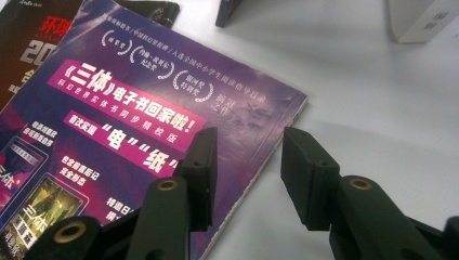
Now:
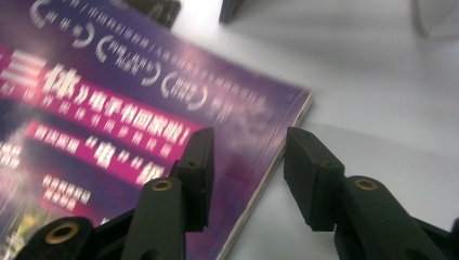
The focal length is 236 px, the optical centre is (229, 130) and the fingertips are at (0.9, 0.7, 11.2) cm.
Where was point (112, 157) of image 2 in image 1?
[123, 140]
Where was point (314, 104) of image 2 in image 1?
[308, 104]
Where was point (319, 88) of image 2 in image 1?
[312, 90]
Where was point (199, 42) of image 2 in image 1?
[204, 44]
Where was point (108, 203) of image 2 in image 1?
[115, 181]
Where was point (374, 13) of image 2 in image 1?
[353, 21]
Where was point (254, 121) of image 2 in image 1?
[255, 117]
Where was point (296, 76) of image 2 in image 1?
[292, 77]
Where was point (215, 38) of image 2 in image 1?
[213, 39]
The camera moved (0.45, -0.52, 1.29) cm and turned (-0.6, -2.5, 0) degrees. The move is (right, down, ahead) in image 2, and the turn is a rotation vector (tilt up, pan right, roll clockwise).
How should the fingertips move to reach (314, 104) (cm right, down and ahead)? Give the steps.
In image 1: (308, 104)
Lens distortion: small
Without the rotation = (308, 104) rotated by (0.6, 2.5, 0) degrees = (320, 101)
Shift in x = 320 − 314 = 6 px, too small to triangulate
Depth by eye ≈ 11.7 cm
Right of the camera = (x − centre x) × depth / focal length = (314 − 229) × 11.7 / 236 = 4.2 cm
Down from the camera = (y − centre y) × depth / focal length = (104 − 130) × 11.7 / 236 = -1.3 cm
From the fingertips = (right, down, depth) − fingertips = (4.2, -1.3, 11.7) − (0.9, 0.7, 11.2) = (3.3, -2.0, 0.5) cm
Between the fingers? maybe
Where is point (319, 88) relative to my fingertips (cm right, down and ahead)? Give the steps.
In image 1: (312, 90)
Lens distortion: small
Without the rotation = (312, 90) rotated by (0.6, 2.5, 0) degrees = (324, 87)
Shift in x = 324 − 319 = 5 px, too small to triangulate
Depth by eye ≈ 12.0 cm
Right of the camera = (x − centre x) × depth / focal length = (319 − 229) × 12.0 / 236 = 4.6 cm
Down from the camera = (y − centre y) × depth / focal length = (88 − 130) × 12.0 / 236 = -2.1 cm
From the fingertips = (right, down, depth) − fingertips = (4.6, -2.1, 12.0) − (0.9, 0.7, 11.2) = (3.7, -2.8, 0.8) cm
Between the fingers? no
